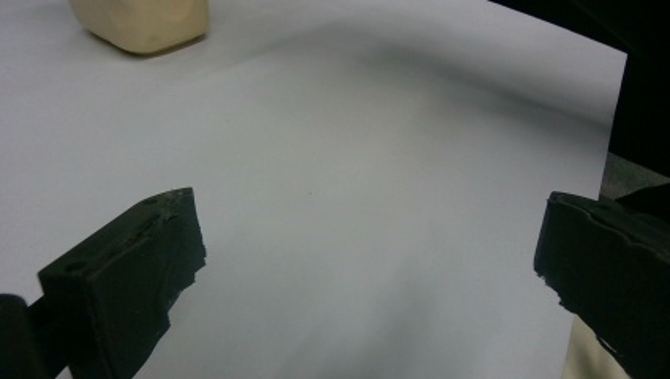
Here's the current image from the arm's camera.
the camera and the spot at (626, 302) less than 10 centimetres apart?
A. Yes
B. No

A.

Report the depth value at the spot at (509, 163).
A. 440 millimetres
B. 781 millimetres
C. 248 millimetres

C.

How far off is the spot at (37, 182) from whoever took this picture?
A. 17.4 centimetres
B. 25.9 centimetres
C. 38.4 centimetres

A.

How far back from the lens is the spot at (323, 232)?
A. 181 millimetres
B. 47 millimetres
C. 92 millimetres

A.

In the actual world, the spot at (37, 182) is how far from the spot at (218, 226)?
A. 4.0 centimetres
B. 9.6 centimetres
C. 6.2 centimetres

B.

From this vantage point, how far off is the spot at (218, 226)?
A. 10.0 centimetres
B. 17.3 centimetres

B.

